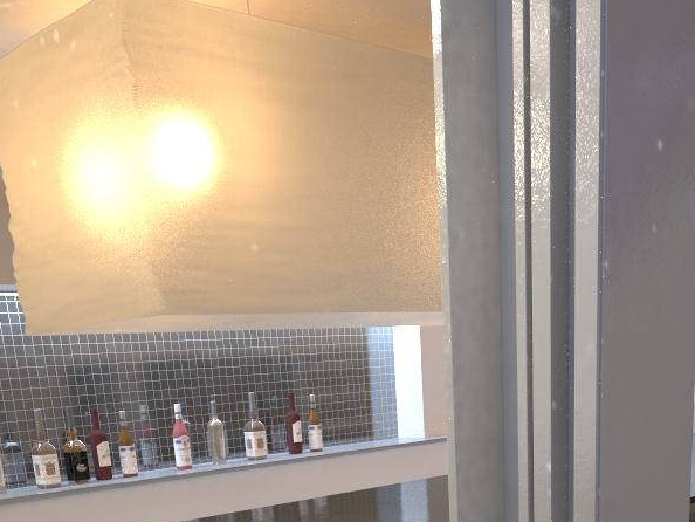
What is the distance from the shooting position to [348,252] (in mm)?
1810

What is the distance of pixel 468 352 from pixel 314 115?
0.96m

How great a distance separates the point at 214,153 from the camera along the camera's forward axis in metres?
1.64

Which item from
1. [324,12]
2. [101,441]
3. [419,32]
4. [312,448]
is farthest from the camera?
[312,448]

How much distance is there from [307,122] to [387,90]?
202mm

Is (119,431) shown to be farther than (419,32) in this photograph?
Yes

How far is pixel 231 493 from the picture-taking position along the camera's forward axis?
2701mm

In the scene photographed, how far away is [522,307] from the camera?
32.5 inches

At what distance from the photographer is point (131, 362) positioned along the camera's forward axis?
2.80 metres

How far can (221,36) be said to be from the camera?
1.68m

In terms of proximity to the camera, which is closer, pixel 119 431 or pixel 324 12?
pixel 324 12

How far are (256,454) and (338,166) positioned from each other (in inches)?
50.8

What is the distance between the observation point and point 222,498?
2680 mm

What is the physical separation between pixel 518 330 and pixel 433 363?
8.67 ft

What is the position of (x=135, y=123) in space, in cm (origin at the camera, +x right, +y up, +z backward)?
(-30, 17, -156)

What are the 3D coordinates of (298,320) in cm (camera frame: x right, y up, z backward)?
(-11, -12, -229)

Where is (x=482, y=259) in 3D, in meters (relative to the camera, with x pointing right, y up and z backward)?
(0.12, 0.00, -0.92)

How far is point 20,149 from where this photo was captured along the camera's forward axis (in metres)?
1.81

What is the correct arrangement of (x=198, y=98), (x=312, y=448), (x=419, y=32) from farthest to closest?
(x=312, y=448)
(x=419, y=32)
(x=198, y=98)

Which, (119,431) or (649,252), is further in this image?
(119,431)

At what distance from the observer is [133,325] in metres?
2.00

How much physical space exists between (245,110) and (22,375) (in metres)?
1.20

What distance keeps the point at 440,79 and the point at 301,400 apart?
7.76ft
